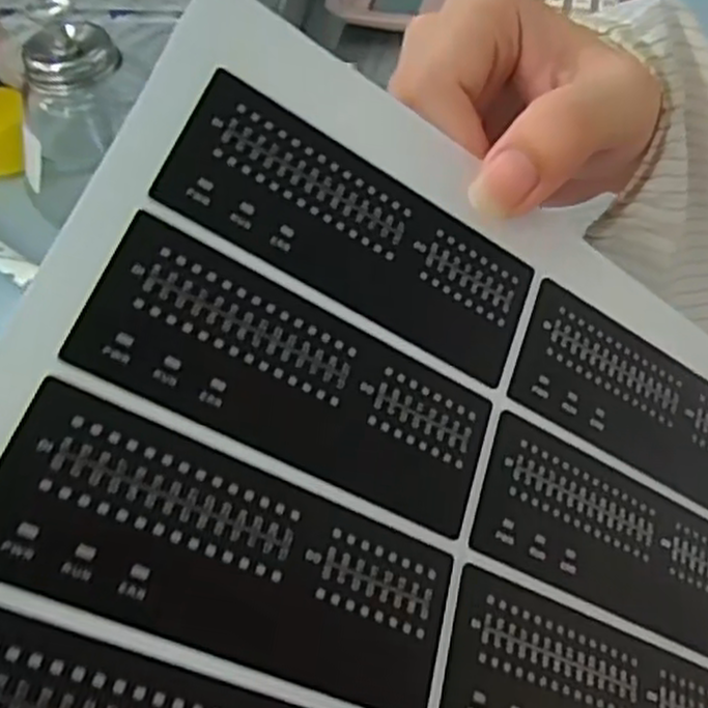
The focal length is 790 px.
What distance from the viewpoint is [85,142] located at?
0.378m

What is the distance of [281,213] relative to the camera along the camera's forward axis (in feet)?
0.588

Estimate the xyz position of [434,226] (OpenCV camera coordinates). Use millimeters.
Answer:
(20, -32, 196)

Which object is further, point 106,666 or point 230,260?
point 230,260

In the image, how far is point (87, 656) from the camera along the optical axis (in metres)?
0.137

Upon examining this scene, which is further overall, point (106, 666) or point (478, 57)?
point (478, 57)

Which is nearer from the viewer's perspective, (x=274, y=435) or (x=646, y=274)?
(x=274, y=435)

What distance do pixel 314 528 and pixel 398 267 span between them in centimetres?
6.4

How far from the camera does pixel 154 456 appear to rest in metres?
0.155

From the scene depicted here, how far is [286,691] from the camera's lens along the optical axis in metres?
0.151

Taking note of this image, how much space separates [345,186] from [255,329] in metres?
0.042

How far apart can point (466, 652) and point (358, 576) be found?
0.031 m

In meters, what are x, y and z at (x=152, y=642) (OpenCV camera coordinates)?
(-0.035, 0.050, 0.143)

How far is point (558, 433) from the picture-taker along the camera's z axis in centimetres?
20.3

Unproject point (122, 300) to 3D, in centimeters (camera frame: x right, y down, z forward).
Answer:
(-4.5, -1.1, 16.0)

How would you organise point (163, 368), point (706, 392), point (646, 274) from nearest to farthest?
1. point (163, 368)
2. point (706, 392)
3. point (646, 274)

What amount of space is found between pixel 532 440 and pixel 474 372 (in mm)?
23

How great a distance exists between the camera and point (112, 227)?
0.162 meters

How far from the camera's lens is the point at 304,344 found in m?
0.176

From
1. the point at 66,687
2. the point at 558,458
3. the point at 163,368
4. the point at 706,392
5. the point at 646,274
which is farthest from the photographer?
the point at 646,274

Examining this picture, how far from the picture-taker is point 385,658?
0.536ft

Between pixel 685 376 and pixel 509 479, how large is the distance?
0.071 m

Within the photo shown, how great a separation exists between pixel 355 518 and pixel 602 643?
0.073 metres
